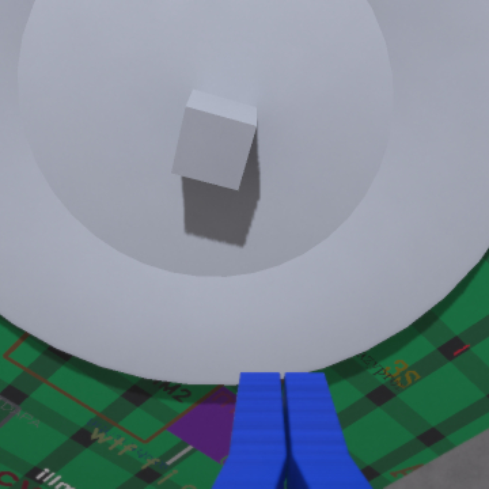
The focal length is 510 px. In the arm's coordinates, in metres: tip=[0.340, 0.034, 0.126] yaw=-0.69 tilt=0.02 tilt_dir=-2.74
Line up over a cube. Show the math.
Cube: pixel (215, 140)
Going straight down, the gripper lands at: (268, 210)
Offset right in the image ≈ -0.021 m
Offset up in the image ≈ 0.038 m
Image right, in the arm's axes = (cos(yaw), sin(yaw)) = (cos(-0.69), sin(-0.69)) = (0.771, -0.637)
Image up, in the arm's axes = (-sin(yaw), cos(yaw)) = (0.637, 0.771)
Move = offset right × image right + offset up × image up = -0.021 × (0.771, -0.637) + 0.038 × (0.637, 0.771) = (0.008, 0.043) m
New position = tip + move = (0.340, 0.034) + (0.008, 0.043) = (0.348, 0.077) m
Distance to move = √(0.008² + 0.043²) = 0.044 m
Lined up before moving (within 0.02 m)? 0.044 ≥ 0.02, so no
